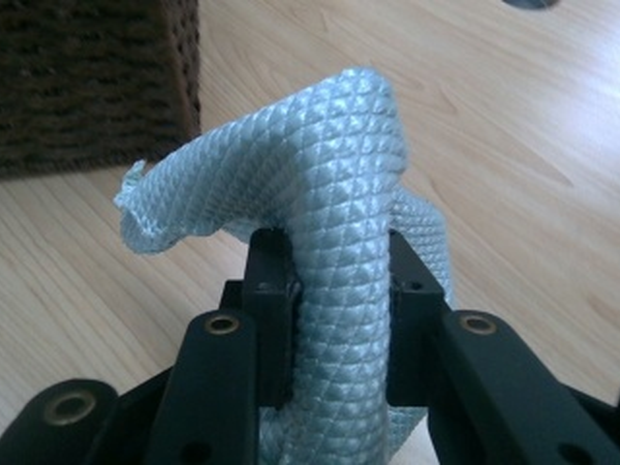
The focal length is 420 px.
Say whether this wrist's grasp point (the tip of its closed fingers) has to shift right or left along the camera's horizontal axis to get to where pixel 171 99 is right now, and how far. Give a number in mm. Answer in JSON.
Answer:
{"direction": "left", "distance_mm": 64}

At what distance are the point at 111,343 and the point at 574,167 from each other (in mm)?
252

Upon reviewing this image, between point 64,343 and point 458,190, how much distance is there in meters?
0.20

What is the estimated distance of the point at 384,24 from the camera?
27.8 centimetres

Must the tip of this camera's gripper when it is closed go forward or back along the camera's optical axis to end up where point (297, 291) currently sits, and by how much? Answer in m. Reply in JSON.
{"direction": "back", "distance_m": 0.035}

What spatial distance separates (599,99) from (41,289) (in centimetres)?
32.3

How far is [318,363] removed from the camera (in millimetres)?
75

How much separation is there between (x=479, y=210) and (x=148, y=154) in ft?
0.57

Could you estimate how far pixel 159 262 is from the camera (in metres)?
0.20

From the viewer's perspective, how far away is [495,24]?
28.5 cm

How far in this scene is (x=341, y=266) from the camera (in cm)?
7.3

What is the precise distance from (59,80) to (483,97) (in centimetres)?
22.5

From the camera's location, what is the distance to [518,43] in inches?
10.90

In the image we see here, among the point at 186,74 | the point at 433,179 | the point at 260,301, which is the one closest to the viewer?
the point at 260,301

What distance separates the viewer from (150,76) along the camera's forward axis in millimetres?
171

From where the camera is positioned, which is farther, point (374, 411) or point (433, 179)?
point (433, 179)

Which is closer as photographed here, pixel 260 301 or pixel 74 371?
pixel 260 301

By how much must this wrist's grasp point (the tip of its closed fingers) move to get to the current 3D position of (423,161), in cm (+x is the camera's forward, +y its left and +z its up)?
(11.9, -5.9, 4.5)

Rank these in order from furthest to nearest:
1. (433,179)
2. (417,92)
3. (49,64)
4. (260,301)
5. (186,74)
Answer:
(417,92)
(433,179)
(186,74)
(49,64)
(260,301)

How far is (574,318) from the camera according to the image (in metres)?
0.20

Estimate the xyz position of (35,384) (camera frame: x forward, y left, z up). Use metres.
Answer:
(0.170, 0.116, -0.064)

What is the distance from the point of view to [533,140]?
0.24 metres

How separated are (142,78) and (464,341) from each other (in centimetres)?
16.2

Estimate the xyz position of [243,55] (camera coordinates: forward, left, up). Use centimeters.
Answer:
(25.9, 4.2, 11.0)

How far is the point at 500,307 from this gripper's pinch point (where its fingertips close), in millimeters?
124

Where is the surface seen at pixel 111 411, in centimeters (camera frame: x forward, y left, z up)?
(5.3, 2.6, -2.3)
